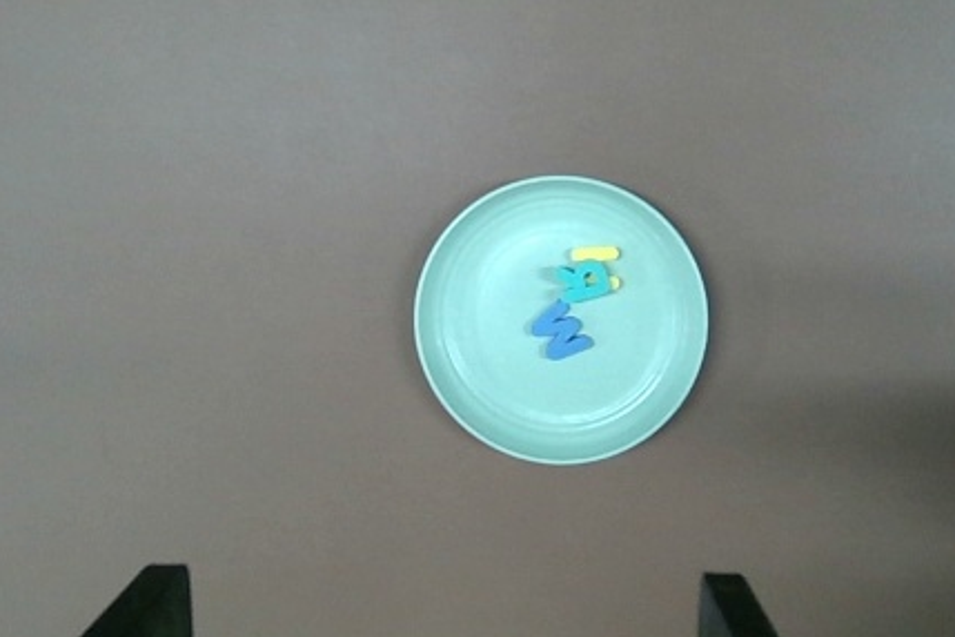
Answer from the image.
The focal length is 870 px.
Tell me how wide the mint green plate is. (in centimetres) Roughly 19.9 cm.
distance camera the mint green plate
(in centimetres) Roughly 61.1 cm.
